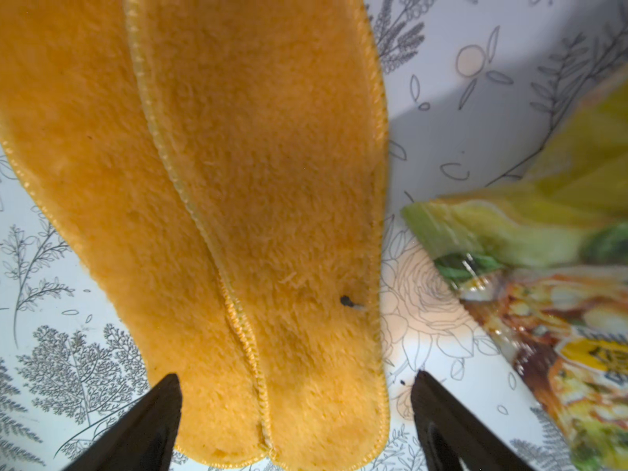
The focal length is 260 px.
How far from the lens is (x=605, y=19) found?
90 mm

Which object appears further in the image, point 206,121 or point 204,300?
point 204,300

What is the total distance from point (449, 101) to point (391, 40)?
28 mm

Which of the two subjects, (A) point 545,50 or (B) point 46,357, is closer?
(A) point 545,50

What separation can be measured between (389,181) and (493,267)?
0.043m

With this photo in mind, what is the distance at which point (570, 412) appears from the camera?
101 mm

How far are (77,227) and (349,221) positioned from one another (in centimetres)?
11.1

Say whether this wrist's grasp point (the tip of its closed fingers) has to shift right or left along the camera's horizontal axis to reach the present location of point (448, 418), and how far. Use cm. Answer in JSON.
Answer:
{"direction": "right", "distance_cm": 4.6}

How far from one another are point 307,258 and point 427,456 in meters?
0.075

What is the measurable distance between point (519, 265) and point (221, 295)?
0.101m

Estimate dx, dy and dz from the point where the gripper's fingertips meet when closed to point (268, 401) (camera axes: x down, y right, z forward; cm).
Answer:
(1.9, -1.4, 2.4)

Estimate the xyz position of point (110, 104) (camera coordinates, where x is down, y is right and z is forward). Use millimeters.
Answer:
(-45, -74, 90)

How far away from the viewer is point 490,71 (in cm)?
9.4

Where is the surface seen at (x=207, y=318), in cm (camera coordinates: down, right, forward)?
(3.4, -4.7, 11.2)

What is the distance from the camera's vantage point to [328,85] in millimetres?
91

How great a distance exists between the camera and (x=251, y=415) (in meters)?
0.127

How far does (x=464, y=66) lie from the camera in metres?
0.094

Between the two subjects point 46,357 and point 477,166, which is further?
point 46,357

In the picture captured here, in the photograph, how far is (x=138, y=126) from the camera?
9.2 centimetres

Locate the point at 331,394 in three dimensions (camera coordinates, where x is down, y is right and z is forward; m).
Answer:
(0.066, 0.007, 0.118)

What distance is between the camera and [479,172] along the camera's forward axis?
10.2cm

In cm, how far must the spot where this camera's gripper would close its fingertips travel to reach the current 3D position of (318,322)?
2.4

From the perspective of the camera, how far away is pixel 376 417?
124 mm

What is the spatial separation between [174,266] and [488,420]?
0.159 m

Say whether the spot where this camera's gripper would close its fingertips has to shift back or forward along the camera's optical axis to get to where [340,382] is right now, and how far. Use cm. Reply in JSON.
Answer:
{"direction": "forward", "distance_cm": 2.2}
